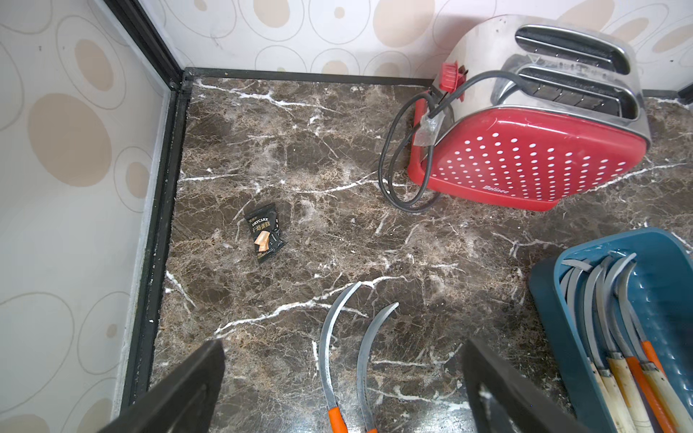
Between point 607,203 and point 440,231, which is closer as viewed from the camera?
point 440,231

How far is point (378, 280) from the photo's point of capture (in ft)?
1.305

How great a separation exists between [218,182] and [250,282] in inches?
6.68

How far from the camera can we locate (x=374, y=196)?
436 mm

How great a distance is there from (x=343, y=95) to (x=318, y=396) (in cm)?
49.1

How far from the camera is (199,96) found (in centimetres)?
45.5

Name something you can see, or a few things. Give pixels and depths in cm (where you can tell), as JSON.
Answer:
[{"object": "small black snack packet", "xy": [264, 234], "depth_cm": 37.9}, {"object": "coiled cord", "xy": [397, 169]}]

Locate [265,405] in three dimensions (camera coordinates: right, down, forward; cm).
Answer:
(-11.0, 24.7, 33.9)

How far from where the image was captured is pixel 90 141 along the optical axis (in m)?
0.330

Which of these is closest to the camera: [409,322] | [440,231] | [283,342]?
[283,342]

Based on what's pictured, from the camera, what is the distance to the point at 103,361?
0.343 metres

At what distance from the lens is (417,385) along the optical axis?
363mm

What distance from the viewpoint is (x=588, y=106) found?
32.1 centimetres

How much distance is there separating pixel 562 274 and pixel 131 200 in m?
0.751

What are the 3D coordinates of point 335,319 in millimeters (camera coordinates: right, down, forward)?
(-12, 150, 376)

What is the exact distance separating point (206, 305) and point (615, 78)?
24.14 inches

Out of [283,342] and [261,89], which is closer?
[283,342]

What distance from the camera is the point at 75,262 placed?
1.010 feet
